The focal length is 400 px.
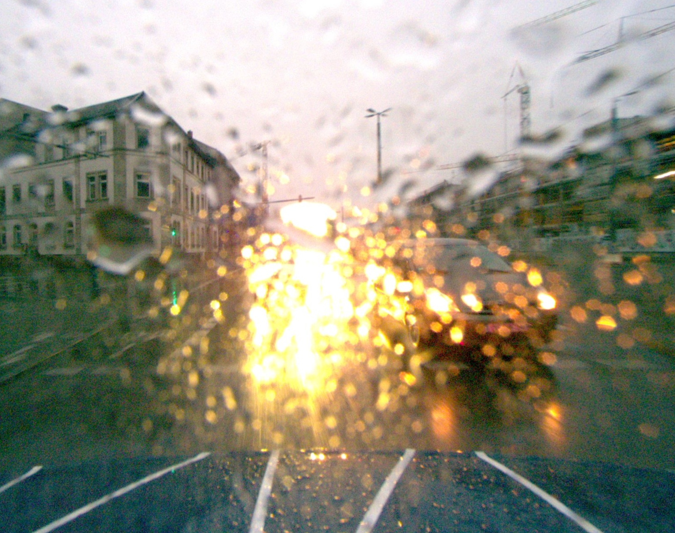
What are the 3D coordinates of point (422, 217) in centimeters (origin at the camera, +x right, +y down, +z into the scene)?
(631, -388, 3275)

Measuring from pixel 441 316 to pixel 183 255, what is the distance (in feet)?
108

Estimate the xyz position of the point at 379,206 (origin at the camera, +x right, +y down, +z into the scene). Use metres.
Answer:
(3.02, -4.84, 32.62)

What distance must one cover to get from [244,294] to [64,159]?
28.0 m

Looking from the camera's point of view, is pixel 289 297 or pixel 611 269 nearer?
pixel 289 297

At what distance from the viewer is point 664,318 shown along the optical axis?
821cm

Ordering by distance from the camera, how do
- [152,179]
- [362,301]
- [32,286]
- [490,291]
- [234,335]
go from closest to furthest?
1. [490,291]
2. [234,335]
3. [362,301]
4. [152,179]
5. [32,286]

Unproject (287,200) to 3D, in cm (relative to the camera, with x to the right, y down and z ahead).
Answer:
(-446, -556, 3299)

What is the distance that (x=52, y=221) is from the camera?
104 feet

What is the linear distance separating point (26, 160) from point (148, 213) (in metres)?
15.7

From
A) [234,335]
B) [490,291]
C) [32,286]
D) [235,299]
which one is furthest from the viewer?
[32,286]

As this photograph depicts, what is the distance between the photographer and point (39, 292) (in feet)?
106

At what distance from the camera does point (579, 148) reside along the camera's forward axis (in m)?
66.7

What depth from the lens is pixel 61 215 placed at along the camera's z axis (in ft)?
102

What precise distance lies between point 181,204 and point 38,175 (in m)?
13.4

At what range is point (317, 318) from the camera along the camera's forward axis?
9.04 m

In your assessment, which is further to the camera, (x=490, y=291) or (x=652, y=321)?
(x=652, y=321)

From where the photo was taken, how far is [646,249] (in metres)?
45.7

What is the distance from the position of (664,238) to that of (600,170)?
1022 inches

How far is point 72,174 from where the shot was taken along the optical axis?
1197 inches

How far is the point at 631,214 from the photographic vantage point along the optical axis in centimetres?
6015

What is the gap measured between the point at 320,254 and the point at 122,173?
16668 millimetres

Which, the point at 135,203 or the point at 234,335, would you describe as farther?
the point at 135,203
